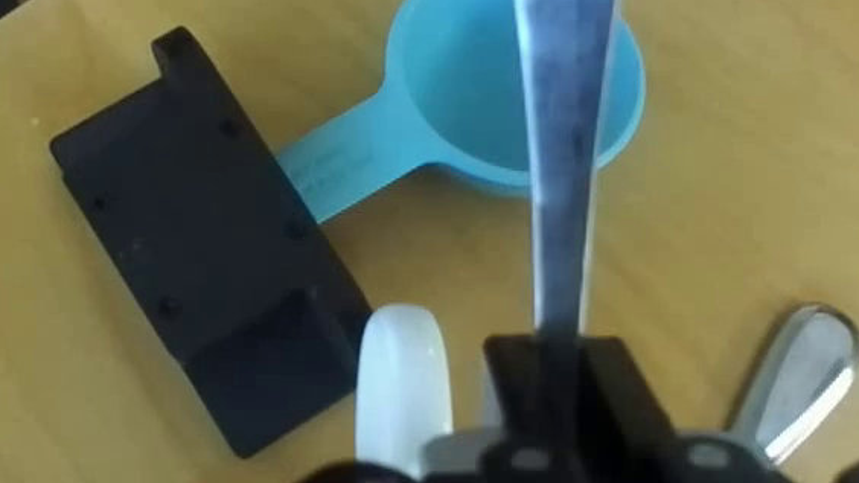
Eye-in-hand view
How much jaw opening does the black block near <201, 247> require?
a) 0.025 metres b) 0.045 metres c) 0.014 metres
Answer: b) 0.045 metres
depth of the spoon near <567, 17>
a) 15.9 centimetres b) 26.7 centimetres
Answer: a) 15.9 centimetres
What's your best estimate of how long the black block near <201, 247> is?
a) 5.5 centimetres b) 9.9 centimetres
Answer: b) 9.9 centimetres
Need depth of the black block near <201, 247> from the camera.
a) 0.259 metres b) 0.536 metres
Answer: a) 0.259 metres
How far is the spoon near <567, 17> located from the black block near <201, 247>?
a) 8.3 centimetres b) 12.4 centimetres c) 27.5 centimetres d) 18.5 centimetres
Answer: b) 12.4 centimetres
